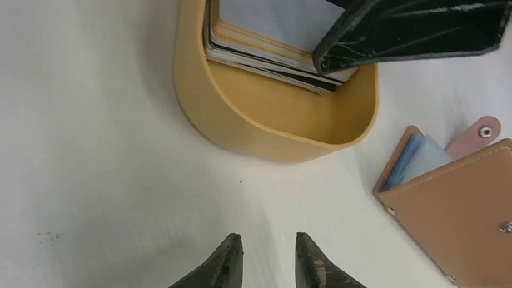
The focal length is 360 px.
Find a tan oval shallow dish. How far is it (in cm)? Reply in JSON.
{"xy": [263, 111], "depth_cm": 20.1}
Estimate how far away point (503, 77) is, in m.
0.37
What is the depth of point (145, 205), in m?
0.16
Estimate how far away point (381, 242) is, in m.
0.24
